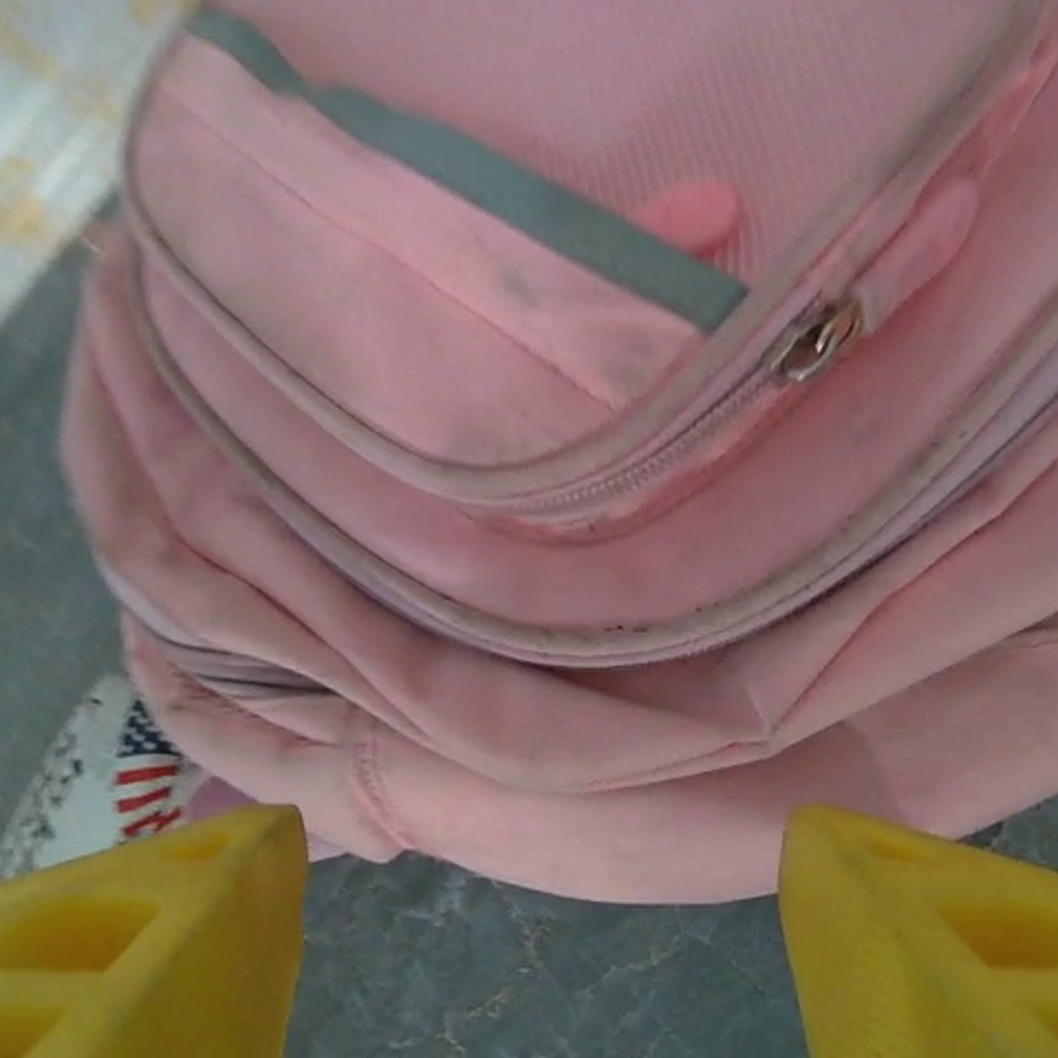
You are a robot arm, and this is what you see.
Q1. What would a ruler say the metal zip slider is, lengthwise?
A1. 1.7 cm end to end.

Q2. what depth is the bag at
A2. Looks like 13.7 cm.

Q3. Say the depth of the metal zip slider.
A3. Around 13.6 cm.

